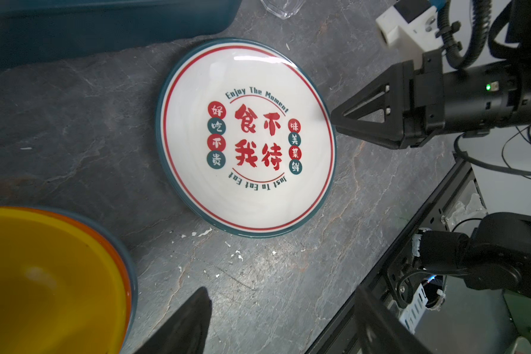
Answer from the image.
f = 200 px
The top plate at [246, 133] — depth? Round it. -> The scene depth at the top plate is 22 centimetres.
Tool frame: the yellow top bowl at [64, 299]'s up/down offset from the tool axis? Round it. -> The up/down offset of the yellow top bowl from the tool axis, in the gripper's frame, is 3 centimetres down.
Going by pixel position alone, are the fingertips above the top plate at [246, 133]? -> No.
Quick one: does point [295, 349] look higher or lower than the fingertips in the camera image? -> Point [295, 349] is lower in the camera image.
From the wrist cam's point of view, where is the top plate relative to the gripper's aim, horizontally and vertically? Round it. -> To point right at the top plate, I need to shift 4 centimetres to the left and 3 centimetres up.
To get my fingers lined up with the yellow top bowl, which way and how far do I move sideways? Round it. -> Laterally, the yellow top bowl lies away from the gripper tips by 14 centimetres to the left.
